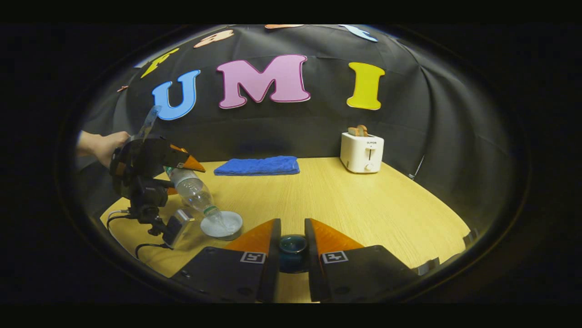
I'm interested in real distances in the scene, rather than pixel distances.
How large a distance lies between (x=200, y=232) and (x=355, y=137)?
0.544 m

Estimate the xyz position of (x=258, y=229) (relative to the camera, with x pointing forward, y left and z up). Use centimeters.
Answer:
(11.4, 2.9, -6.1)

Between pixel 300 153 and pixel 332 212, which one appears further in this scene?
pixel 300 153

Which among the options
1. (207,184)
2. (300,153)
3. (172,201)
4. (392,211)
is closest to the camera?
(392,211)

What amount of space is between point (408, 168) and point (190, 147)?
49.86 inches

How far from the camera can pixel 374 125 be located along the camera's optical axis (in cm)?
57.8

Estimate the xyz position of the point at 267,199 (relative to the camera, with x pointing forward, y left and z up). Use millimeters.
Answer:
(387, 68, -100)

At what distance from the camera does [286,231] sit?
10.27 inches

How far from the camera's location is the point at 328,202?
35.3 cm

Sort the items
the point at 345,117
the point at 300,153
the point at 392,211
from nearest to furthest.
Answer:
the point at 392,211 → the point at 345,117 → the point at 300,153

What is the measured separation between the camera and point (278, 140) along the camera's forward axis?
64.8 cm

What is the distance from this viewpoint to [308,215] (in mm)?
309

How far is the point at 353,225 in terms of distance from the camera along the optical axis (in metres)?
0.259

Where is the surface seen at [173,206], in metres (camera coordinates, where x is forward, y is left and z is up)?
(0.342, 0.383, -0.141)

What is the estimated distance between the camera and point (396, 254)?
158mm

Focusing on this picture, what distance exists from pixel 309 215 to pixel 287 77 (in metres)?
0.581

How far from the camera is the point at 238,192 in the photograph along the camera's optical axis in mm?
430

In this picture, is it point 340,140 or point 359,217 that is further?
point 340,140

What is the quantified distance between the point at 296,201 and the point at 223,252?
313mm

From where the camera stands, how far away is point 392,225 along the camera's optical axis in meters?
0.231

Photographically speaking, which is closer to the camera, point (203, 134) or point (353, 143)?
point (353, 143)

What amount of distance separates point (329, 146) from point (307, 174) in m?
0.226

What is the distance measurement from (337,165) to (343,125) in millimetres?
207
